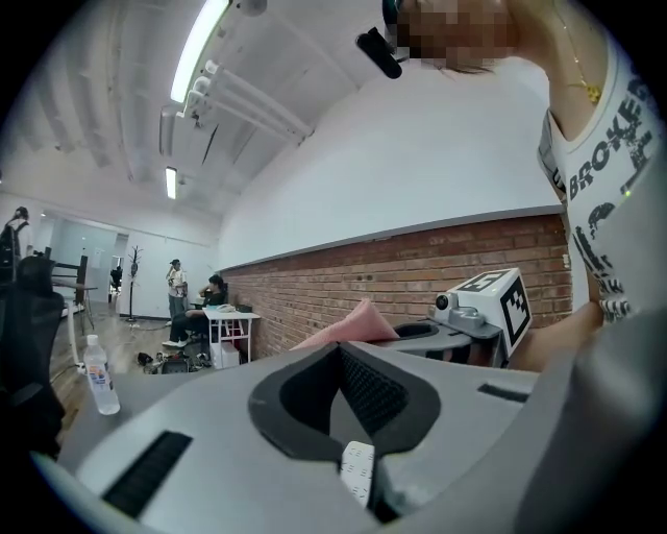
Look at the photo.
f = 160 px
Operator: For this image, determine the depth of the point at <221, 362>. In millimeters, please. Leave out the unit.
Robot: 1470
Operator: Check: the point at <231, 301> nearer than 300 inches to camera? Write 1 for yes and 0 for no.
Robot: 1
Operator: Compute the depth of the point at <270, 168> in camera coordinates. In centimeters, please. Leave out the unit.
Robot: 215.3
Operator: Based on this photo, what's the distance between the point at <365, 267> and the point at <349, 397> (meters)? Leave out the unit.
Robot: 0.937
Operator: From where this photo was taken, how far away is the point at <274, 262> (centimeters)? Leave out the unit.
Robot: 178.7
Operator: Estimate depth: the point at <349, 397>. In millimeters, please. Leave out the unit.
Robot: 87
